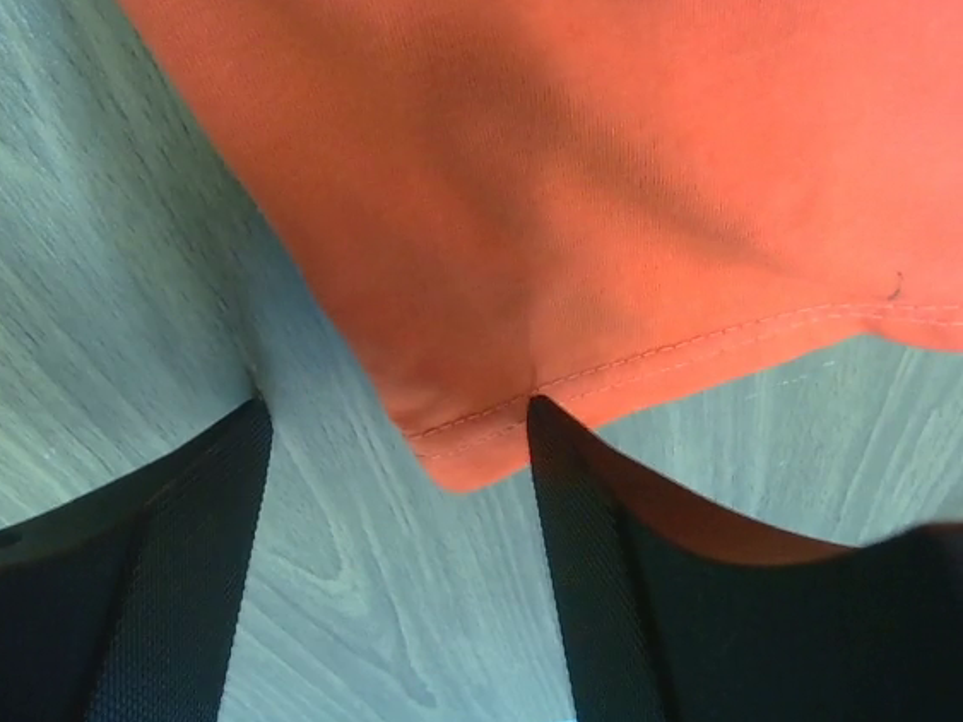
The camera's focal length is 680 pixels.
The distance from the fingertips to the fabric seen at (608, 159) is seven centimetres.
